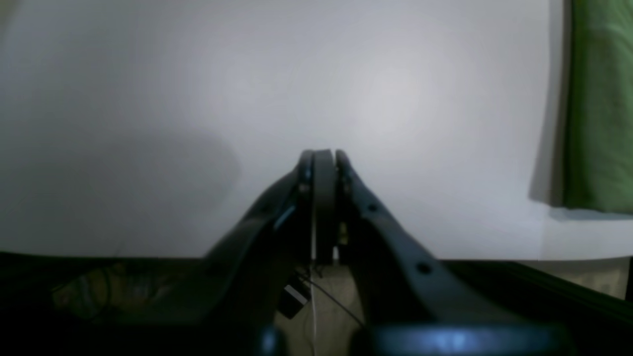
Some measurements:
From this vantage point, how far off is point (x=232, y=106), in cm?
Depth: 16.0 centimetres.
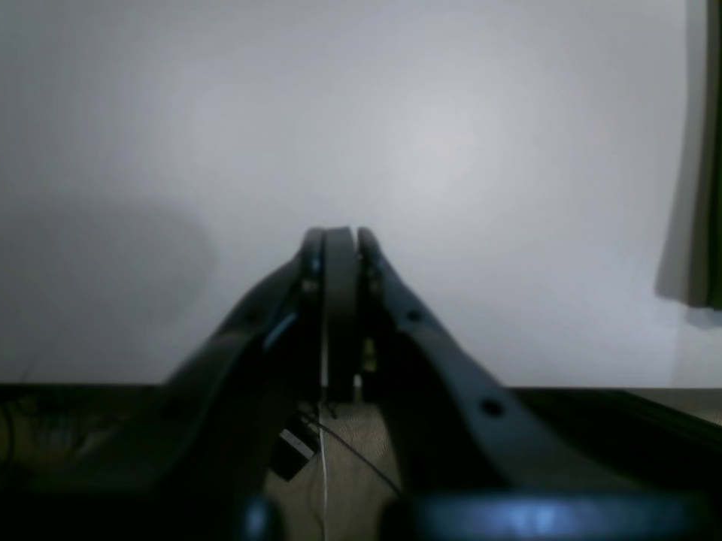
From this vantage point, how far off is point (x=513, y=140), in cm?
Depth: 16.7 centimetres.
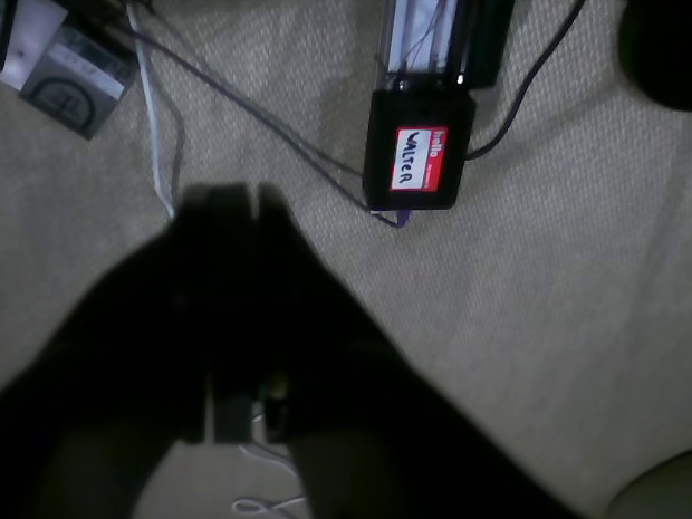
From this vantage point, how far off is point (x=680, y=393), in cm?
Depth: 52.7 centimetres.
